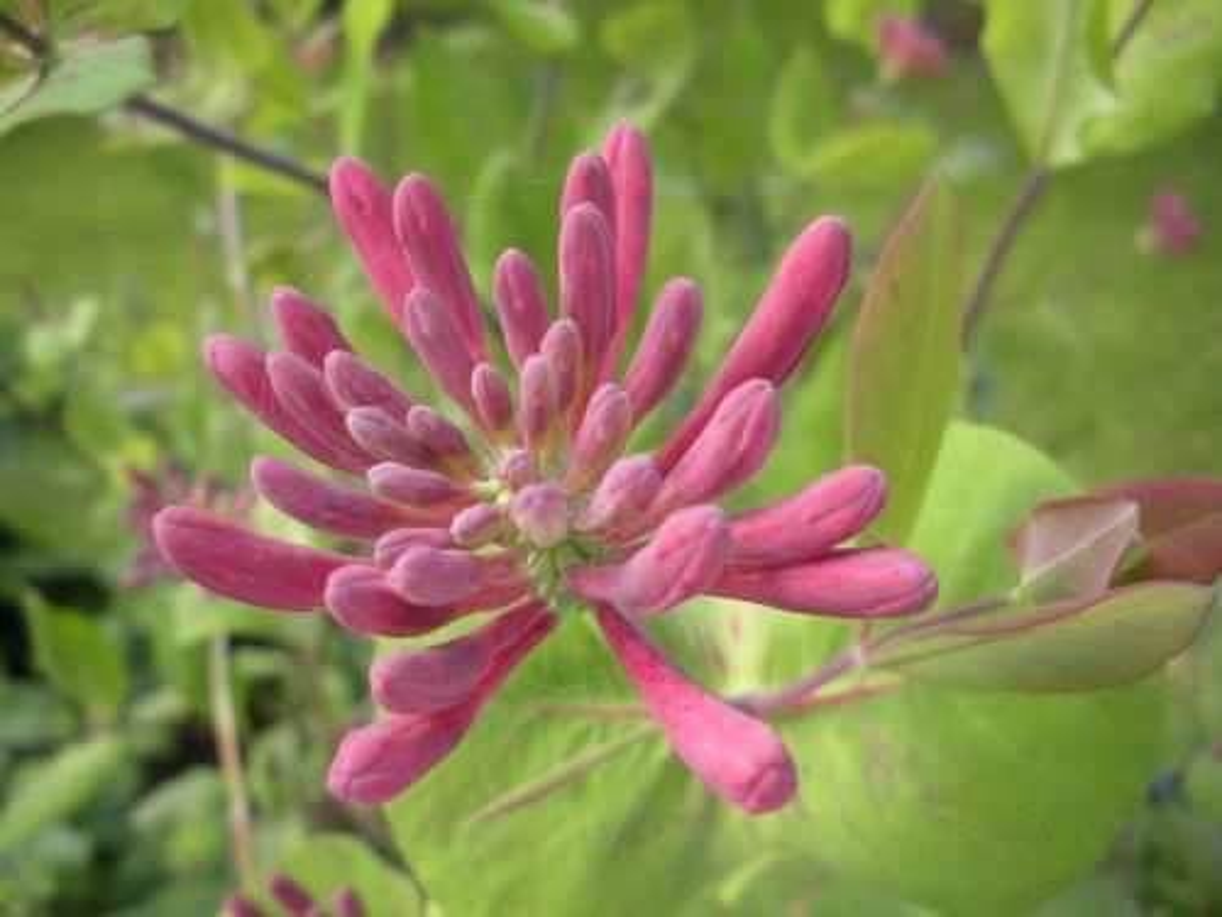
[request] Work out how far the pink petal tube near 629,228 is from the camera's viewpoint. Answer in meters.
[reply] 0.147 meters
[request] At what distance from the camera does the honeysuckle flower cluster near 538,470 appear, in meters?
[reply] 0.143 meters
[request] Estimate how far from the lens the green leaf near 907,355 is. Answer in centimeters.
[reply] 14.6 centimeters
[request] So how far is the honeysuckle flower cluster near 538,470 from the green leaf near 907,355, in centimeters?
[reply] 3.0 centimeters
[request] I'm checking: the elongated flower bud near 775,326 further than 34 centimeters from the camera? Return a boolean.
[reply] False
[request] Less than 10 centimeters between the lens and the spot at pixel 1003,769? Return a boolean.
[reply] False
